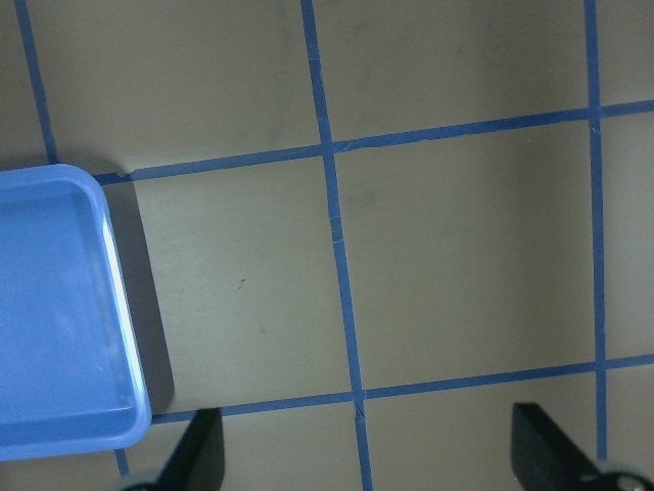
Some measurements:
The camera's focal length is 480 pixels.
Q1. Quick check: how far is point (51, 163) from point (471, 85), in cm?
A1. 37.8

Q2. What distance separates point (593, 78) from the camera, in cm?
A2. 41.1

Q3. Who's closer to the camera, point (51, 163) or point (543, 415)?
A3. point (543, 415)

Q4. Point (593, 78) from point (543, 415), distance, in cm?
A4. 37.7

